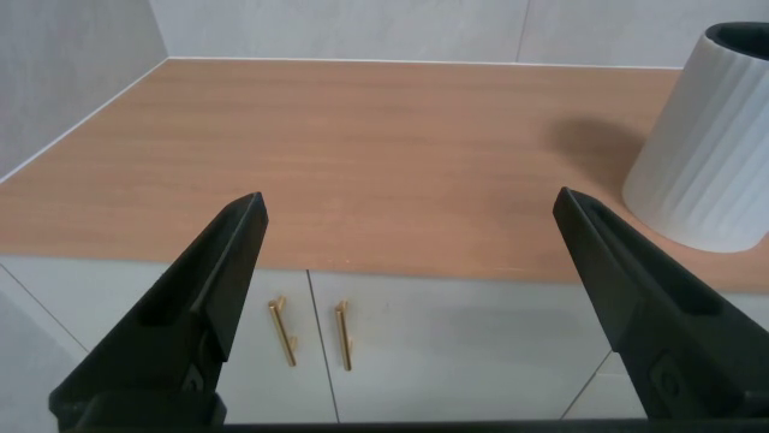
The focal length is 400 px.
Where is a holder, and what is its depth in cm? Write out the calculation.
Pixel: (709, 144)
Edges: (695, 47), (695, 248)
Apparent span = 248 - 47 = 201 px
Real span ≈ 20.8 cm
Distance from the camera = focal length · real span / apparent span = 400 · 20.8 / 201 = 41.4 cm
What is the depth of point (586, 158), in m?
0.573
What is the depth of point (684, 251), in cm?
42.7
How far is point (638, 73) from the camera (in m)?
0.835
